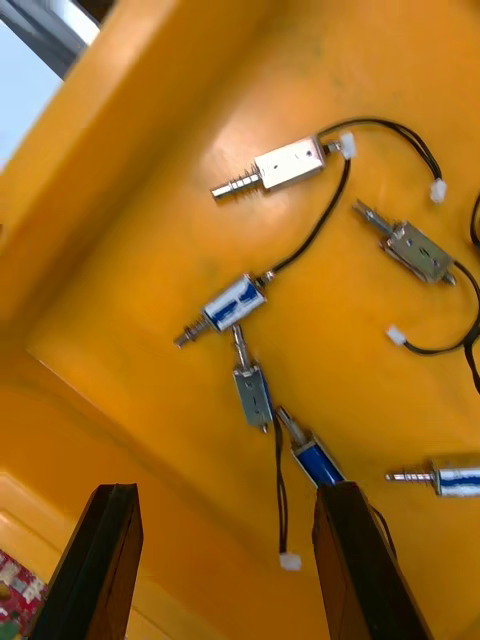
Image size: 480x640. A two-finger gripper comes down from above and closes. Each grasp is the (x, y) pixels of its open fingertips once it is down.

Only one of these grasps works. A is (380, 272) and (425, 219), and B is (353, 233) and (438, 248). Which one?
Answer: A

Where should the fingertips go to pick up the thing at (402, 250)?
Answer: [[368, 270], [419, 206]]

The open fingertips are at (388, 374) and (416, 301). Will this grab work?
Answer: Yes

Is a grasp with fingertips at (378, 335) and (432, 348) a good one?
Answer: No

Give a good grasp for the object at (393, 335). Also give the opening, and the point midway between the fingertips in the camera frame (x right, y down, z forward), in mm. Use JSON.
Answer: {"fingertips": [[389, 364], [422, 319]], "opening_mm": 28, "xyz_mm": [88, 16, 196]}

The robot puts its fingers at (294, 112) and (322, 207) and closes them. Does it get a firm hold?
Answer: Yes

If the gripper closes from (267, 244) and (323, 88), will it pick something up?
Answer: Yes

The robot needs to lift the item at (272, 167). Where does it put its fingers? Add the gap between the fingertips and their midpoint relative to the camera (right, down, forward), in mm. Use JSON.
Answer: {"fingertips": [[252, 138], [279, 213]], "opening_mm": 37, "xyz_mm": [17, -64, 186]}

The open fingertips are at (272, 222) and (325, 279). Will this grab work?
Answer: No

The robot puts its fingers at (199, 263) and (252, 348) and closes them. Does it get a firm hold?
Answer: Yes

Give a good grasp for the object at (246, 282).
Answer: [[199, 281], [246, 339]]

